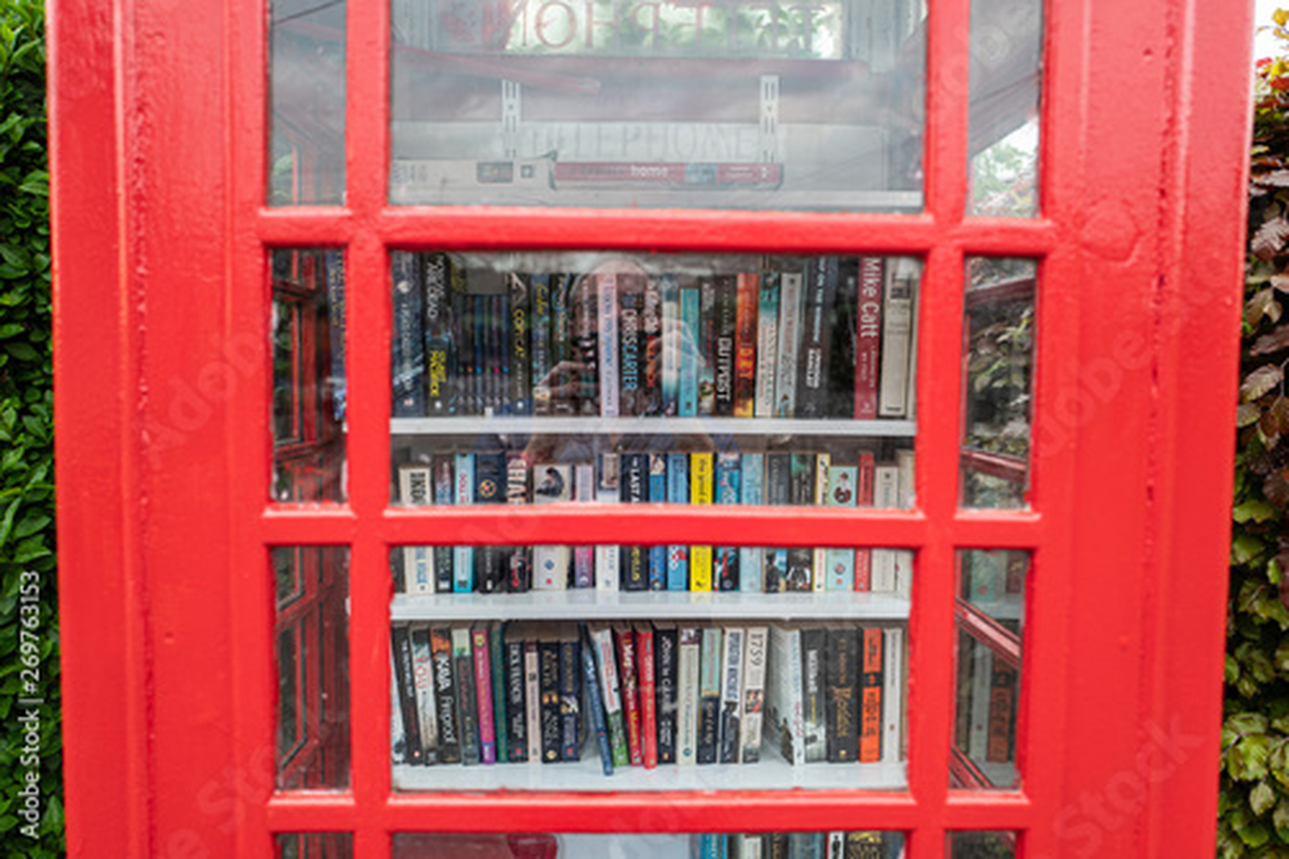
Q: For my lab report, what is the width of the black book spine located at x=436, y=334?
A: In reality, the black book spine located at x=436, y=334 is 3 cm wide.
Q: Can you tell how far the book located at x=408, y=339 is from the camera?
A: The estimated depth of the book located at x=408, y=339 from the camera is 123 cm.
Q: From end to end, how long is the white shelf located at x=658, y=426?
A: The object referred to as the white shelf located at x=658, y=426 is roughly 76 cm long.
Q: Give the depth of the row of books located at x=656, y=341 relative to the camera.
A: The photo places the row of books located at x=656, y=341 at a depth of 136 cm.
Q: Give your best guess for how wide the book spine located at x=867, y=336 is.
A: The width of the book spine located at x=867, y=336 is 3 cm.
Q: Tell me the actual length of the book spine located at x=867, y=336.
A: Taking its longest dimension, the book spine located at x=867, y=336 measures about 23 cm.
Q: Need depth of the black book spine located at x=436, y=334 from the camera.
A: By my estimate, the black book spine located at x=436, y=334 is 127 cm from the camera.
